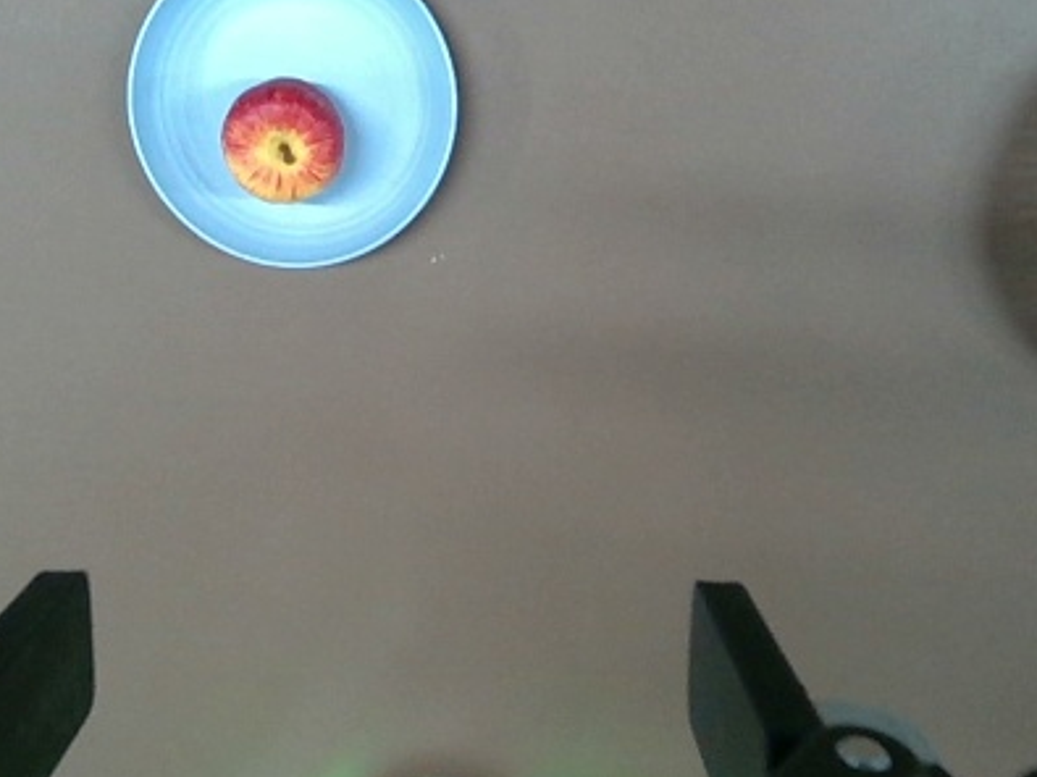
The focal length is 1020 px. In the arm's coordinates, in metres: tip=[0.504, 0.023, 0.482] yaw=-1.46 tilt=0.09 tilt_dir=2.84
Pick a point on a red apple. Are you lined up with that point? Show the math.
Red apple: pixel (284, 140)
Going straight down, the gripper lands at: (469, 220)
Gap right in the image ≈ -0.102 m
Gap up in the image ≈ 0.057 m
Image right, in the arm's axes = (cos(yaw), sin(yaw)) = (cos(-1.46), sin(-1.46)) = (0.111, -0.994)
Image up, in the arm's axes = (-sin(yaw), cos(yaw)) = (0.994, 0.111)
Move = gap right × image right + gap up × image up = -0.102 × (0.111, -0.994) + 0.057 × (0.994, 0.111) = (0.045, 0.108) m
Target = tip + move = (0.504, 0.023) + (0.045, 0.108) = (0.549, 0.131) m
Length of the move = √(0.045² + 0.108²) = 0.117 m
Lined up (within 0.02 m)? 0.117 ≥ 0.02, so no
